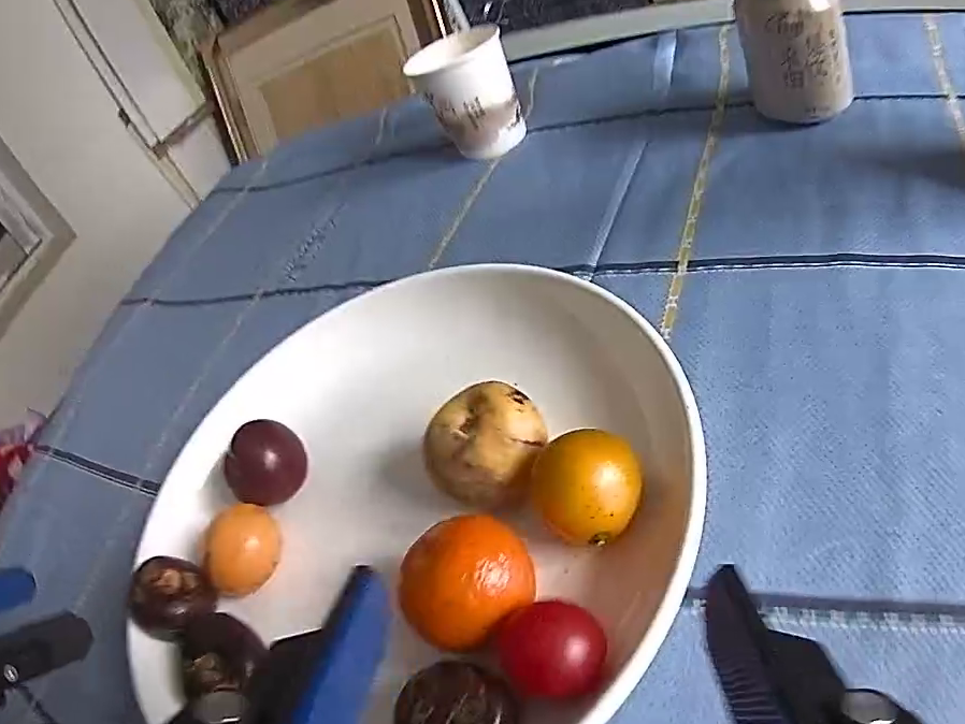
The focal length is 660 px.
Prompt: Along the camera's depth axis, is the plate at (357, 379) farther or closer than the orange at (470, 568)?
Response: Farther.

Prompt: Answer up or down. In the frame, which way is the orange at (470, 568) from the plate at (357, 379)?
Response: Down.

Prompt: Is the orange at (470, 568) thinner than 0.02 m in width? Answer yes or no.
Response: No.

